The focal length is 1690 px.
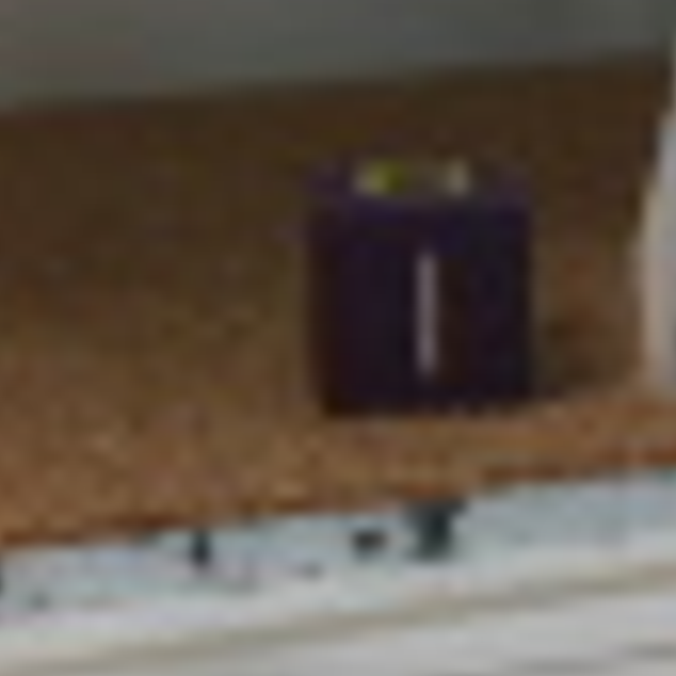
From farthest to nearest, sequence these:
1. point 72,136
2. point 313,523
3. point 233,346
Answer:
point 72,136, point 233,346, point 313,523

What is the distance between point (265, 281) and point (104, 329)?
0.04m

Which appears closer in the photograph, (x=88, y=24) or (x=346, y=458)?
(x=346, y=458)

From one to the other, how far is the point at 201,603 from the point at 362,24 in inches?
12.59

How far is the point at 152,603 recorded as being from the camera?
0.24 m

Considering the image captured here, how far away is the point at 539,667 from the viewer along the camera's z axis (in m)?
0.22

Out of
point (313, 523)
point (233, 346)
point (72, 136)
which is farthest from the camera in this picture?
point (72, 136)

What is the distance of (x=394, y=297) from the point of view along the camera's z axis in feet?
0.85

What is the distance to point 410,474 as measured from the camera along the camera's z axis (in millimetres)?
246

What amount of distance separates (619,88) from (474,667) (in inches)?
12.07

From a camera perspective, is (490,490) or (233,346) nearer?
(490,490)

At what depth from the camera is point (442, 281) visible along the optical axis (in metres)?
0.26

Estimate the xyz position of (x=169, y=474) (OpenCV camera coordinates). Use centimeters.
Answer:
(-2.5, 2.0, 24.8)

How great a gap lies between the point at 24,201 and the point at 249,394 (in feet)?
0.46

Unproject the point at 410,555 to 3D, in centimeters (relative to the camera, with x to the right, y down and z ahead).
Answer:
(1.0, 3.1, 24.6)

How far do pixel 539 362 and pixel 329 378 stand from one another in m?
0.04

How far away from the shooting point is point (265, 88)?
1.676ft

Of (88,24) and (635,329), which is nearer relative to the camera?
(635,329)

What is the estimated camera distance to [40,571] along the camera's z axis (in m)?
0.23

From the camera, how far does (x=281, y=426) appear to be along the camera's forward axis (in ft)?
0.87

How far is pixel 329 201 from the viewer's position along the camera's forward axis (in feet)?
0.85

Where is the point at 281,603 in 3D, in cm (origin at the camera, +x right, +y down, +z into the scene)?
(-0.8, 3.7, 23.6)

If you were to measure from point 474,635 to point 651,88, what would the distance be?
0.30m
